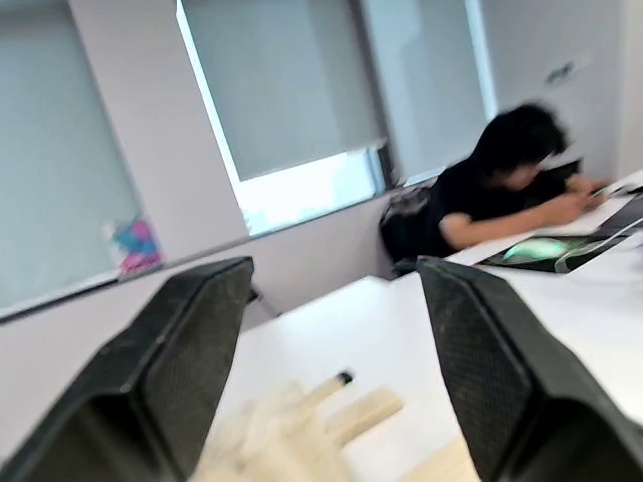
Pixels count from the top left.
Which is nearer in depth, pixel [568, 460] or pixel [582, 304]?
pixel [568, 460]
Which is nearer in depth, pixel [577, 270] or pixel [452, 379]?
pixel [452, 379]
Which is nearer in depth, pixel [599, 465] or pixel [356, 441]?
pixel [599, 465]
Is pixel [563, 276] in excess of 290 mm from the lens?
yes
